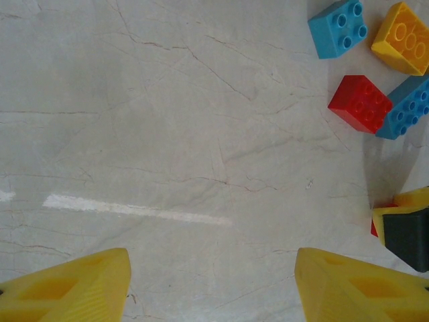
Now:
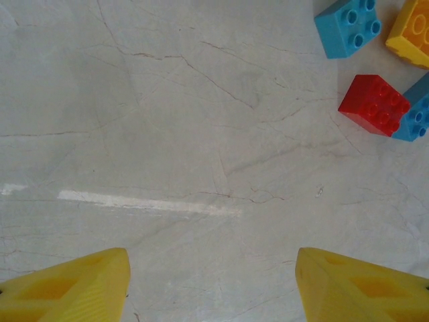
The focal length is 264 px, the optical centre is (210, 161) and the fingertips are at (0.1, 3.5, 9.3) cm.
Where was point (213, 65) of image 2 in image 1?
[216, 58]
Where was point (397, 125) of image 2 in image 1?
[381, 122]
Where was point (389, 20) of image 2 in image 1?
[374, 26]
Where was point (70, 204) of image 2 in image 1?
[76, 182]
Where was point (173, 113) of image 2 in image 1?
[178, 100]
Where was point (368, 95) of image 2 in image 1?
[355, 93]
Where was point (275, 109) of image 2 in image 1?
[271, 102]
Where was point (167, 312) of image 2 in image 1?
[163, 294]
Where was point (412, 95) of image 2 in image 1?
[395, 97]
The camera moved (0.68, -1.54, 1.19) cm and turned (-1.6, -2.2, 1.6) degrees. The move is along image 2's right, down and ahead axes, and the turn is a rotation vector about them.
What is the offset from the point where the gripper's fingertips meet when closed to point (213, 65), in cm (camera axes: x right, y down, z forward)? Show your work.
Same point in image 1: (216, 58)
Lens distortion: small
Corrected for the turn = (216, 58) rotated by (1.6, 2.2, -1.6) degrees = (223, 49)
Disparity in y = 49 - 65 = -16 px
Pixels from centre = 49 - 161 = -112 px
Depth = (focal length × move down - pixels from centre × move ahead) / disparity = (264 × (-1.54) - (-112) × 1.19) / (-16) = (-406.56 - (-133.28)) / (-16) = -273.28 / (-16) = 17.1 cm
Right of the camera = (x - centre x) × depth / focal length = (213 - 210) × 17.1 / 264 = 0.2 cm
Down from the camera = (y - centre y) × depth / focal length = (65 - 161) × 17.1 / 264 = -6.2 cm
From the fingertips = (right, down, depth) - fingertips = (0.2, -6.2, 17.1) - (0.1, 3.5, 9.3) = (0.1, -9.7, 7.8) cm
Between the fingers? no
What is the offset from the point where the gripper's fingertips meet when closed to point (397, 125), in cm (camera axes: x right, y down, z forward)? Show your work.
Same point in image 1: (381, 122)
Lens distortion: small
Corrected for the turn = (381, 122) rotated by (1.6, 2.2, -1.6) degrees = (395, 108)
Disparity in y = 108 - 125 = -17 px
Pixels from centre = 108 - 161 = -53 px
Depth = (focal length × move down - pixels from centre × move ahead) / disparity = (264 × (-1.54) - (-53) × 1.19) / (-17) = (-406.56 - (-63.07)) / (-17) = -343.49 / (-17) = 20.2 cm
Right of the camera ≈ 14.5 cm
Down from the camera ≈ -2.9 cm
From the fingertips = (right, down, depth) - fingertips = (14.5, -2.9, 20.2) - (0.1, 3.5, 9.3) = (14.4, -6.4, 10.9) cm
Between the fingers? no
